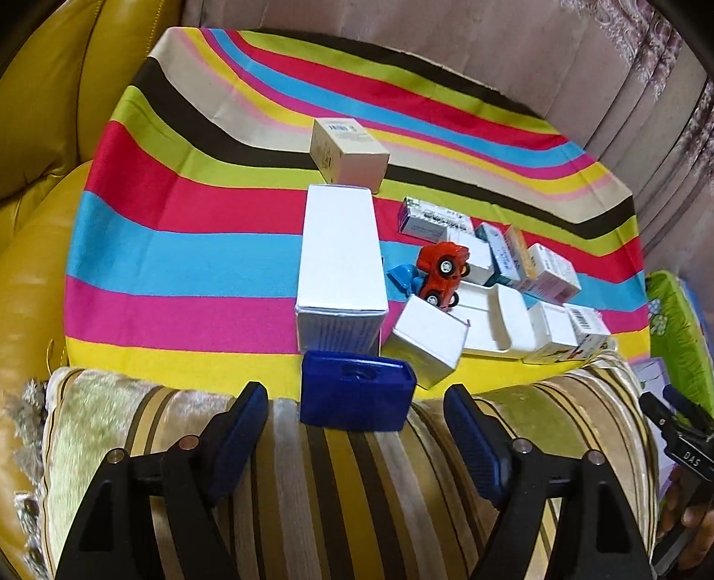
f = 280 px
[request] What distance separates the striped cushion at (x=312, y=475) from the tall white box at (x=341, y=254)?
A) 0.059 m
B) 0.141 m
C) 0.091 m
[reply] C)
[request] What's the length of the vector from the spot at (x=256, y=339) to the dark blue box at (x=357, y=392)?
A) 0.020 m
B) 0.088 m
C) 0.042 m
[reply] B)
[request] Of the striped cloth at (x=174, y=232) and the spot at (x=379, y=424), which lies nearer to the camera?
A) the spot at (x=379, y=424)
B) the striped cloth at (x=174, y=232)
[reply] A)
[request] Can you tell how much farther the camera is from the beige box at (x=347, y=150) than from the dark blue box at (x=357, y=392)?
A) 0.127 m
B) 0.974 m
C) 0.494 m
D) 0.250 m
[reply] A)
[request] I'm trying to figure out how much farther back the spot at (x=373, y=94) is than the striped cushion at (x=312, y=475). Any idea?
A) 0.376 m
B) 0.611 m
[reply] A)
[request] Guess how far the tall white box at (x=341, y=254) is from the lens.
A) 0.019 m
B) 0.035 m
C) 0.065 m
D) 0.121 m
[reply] D)
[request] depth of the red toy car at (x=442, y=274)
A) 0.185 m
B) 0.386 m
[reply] A)
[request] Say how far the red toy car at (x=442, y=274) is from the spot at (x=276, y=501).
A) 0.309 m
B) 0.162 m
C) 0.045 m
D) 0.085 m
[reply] B)
